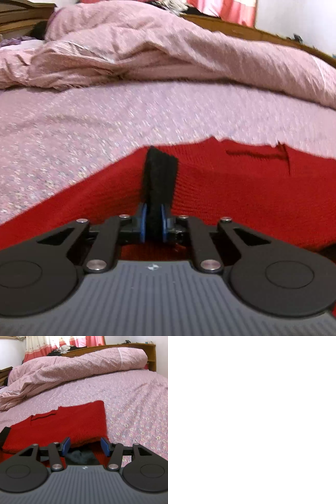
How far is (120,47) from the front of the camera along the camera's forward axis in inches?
18.31

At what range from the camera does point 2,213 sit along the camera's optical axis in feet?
0.54

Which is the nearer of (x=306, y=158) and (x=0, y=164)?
(x=0, y=164)

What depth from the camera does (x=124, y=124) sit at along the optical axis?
33.8 cm

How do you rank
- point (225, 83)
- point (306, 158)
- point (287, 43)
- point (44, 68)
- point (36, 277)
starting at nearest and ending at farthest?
point (36, 277), point (306, 158), point (44, 68), point (225, 83), point (287, 43)

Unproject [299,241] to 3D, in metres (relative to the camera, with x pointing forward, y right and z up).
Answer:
(0.157, 0.138, -0.076)

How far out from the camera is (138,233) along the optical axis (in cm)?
9.3

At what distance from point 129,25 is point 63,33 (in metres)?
0.40

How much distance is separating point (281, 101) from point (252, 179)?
0.45 metres

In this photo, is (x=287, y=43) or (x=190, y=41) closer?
(x=190, y=41)

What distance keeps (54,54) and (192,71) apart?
41.5 cm

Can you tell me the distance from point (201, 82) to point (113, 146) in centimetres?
39.4

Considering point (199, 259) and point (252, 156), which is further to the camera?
point (252, 156)

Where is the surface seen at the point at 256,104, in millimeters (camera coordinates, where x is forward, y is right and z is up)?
(470, 243, 171)

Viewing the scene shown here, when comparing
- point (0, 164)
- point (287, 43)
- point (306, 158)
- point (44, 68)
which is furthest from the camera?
point (287, 43)

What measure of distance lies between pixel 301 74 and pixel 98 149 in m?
0.72

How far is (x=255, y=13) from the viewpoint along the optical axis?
1.75 metres

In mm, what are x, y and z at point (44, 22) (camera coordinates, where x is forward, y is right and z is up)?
(912, -908, 1097)

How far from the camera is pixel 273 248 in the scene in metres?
0.07

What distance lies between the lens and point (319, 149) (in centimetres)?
33.9

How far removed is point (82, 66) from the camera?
1.513 feet

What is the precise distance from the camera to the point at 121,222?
3.80 inches

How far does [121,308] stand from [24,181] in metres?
0.25
